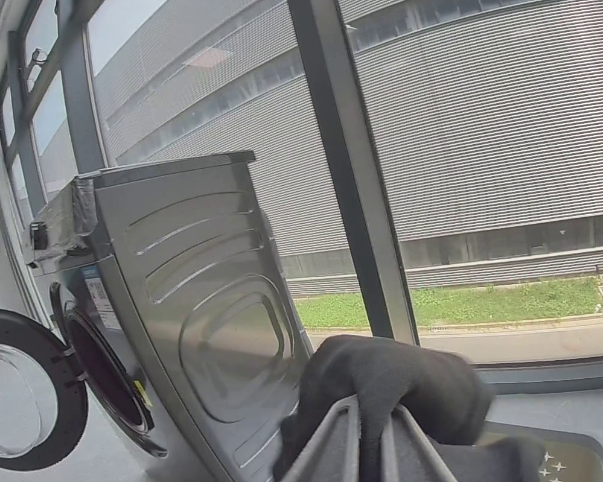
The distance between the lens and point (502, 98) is 59 cm.
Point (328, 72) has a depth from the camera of 67 cm.
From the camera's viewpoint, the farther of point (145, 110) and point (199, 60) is point (145, 110).
